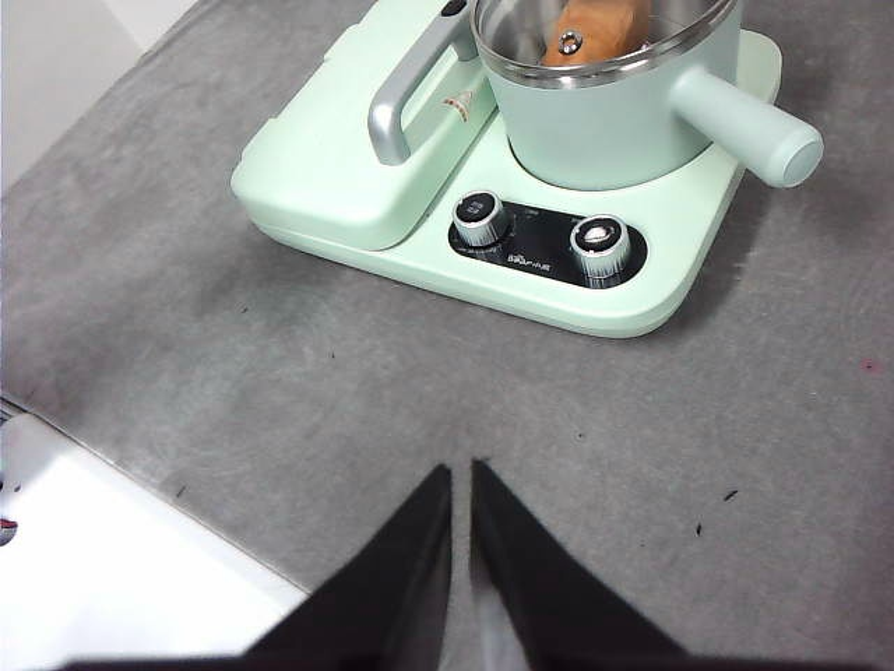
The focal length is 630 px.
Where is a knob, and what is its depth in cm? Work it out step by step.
Pixel: (479, 215)
Edge pixels: (468, 194), (493, 244)
Apparent size = √((493 − 468)² + (244 − 194)²) = 56 px
Real size ≈ 3.8 cm
Depth = focal length × real size / apparent size = 630 × 3.8 / 56 = 42.8 cm
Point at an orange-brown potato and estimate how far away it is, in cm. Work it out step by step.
Pixel: (612, 27)
Edge pixels: (552, 33), (647, 33)
Apparent size = 647 − 552 = 95 px
Real size ≈ 5.9 cm
Depth = focal length × real size / apparent size = 630 × 5.9 / 95 = 39.1 cm
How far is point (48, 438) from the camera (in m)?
0.52
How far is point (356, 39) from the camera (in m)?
0.55
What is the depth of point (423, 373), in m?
0.44
